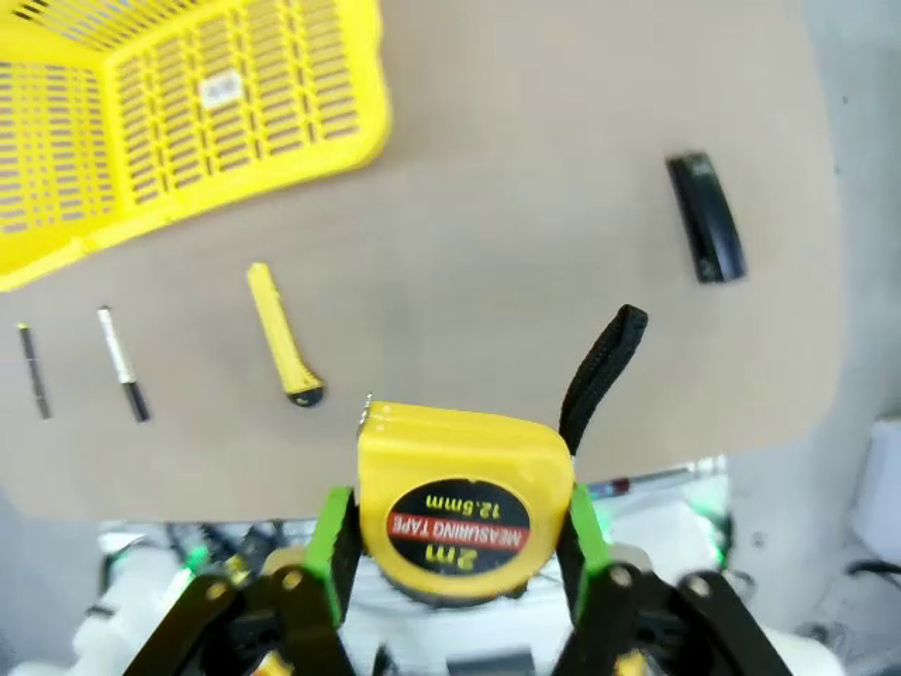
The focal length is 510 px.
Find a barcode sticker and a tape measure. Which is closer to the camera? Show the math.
Barcode sticker: at (220, 90), depth ≈ 39.1 cm
Tape measure: at (465, 492), depth ≈ 11.7 cm
Comparison: 11.7 < 39.1
Closer: tape measure
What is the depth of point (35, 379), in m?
0.553
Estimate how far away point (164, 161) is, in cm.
41.1
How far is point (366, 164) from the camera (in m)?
0.438
